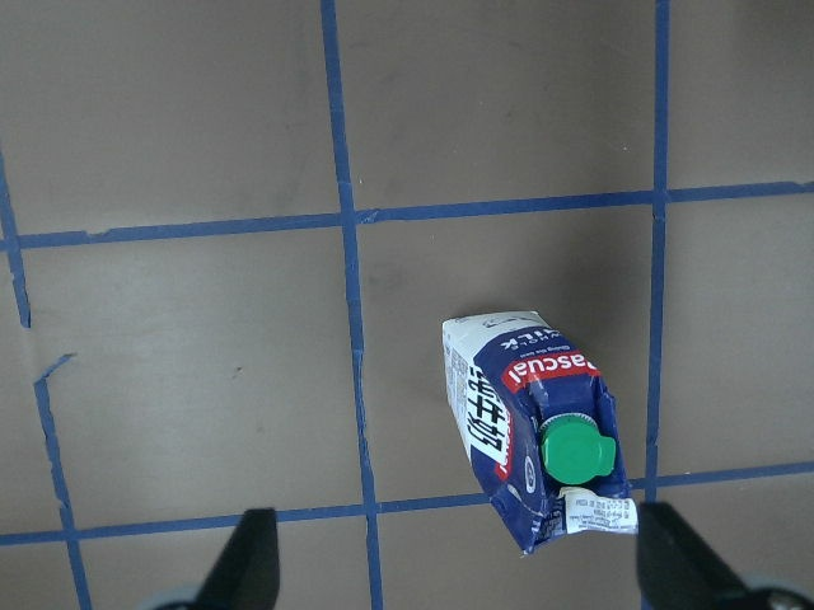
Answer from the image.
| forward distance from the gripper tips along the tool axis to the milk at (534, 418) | 0.126 meters. |
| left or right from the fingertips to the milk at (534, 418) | Right. |
